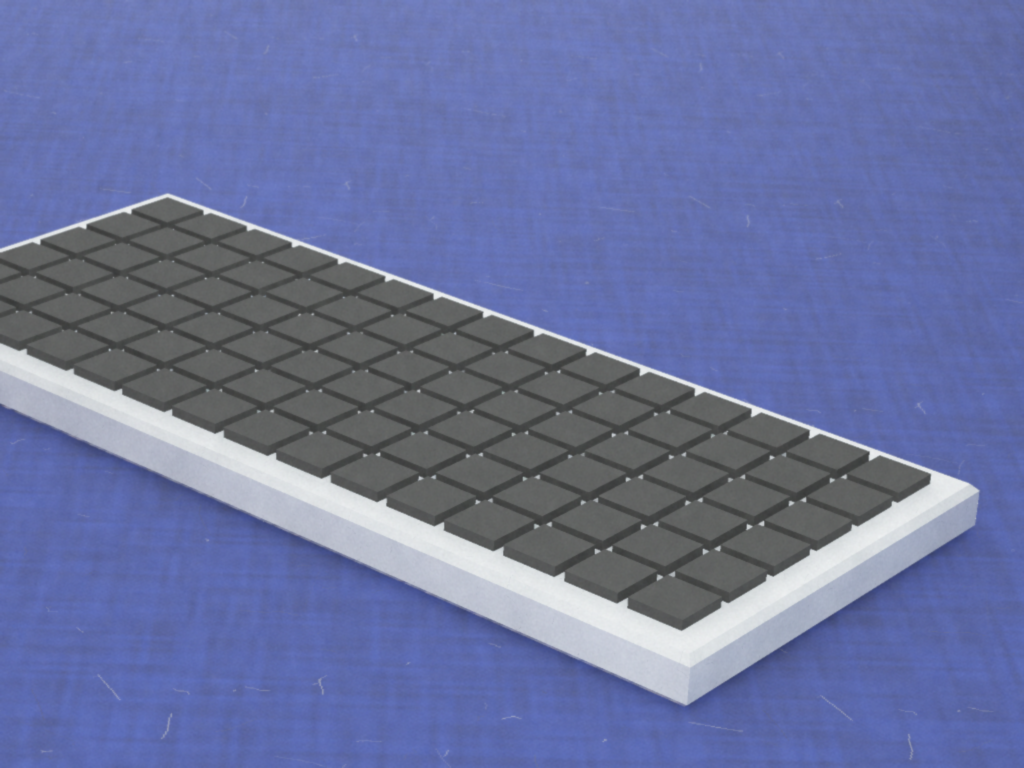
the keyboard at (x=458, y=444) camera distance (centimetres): 75
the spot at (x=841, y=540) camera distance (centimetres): 71
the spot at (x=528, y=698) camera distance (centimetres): 66
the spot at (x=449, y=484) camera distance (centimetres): 73
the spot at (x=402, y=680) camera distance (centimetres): 67
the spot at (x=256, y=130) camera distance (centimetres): 102
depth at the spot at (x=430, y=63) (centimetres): 110
